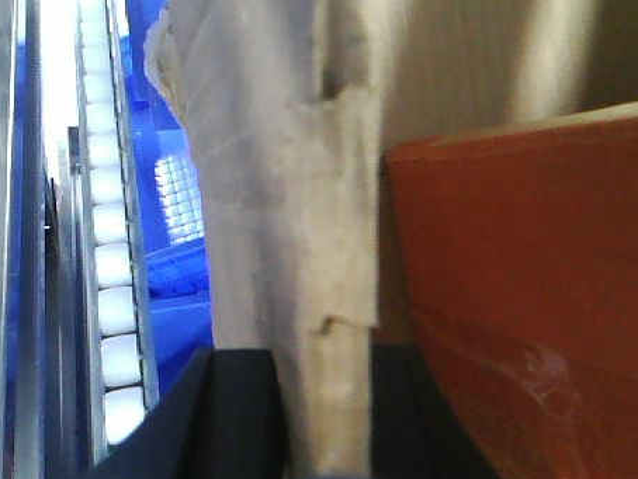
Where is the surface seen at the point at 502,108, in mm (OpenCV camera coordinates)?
(71, -51, 271)

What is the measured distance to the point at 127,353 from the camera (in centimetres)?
43.3

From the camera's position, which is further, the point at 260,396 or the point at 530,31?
the point at 530,31

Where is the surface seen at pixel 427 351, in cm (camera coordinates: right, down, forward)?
(3.3, 3.4, 21.5)

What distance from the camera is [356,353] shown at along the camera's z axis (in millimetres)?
87

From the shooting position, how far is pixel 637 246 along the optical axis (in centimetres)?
11.6

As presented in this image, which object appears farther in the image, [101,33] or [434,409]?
[101,33]

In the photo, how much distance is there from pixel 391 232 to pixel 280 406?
0.15 m

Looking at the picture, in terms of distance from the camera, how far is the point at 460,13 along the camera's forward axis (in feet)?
0.85

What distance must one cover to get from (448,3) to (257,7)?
0.17 metres

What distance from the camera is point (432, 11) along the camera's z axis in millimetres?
253

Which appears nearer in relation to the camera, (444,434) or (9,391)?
(444,434)

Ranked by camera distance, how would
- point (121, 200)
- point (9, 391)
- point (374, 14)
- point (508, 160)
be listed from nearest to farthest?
point (508, 160), point (374, 14), point (9, 391), point (121, 200)

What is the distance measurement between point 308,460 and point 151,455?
0.067 feet

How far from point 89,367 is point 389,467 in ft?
1.24

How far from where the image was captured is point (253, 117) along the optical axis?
0.357 ft

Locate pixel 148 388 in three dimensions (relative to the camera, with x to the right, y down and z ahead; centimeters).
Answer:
(-10.3, 9.0, 42.5)

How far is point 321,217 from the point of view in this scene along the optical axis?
0.287ft

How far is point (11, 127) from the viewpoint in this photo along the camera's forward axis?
0.49 m

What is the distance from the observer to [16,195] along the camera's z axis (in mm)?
455

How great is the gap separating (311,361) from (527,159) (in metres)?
0.07

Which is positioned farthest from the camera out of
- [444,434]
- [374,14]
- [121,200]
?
[121,200]

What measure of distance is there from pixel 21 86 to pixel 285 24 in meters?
0.49
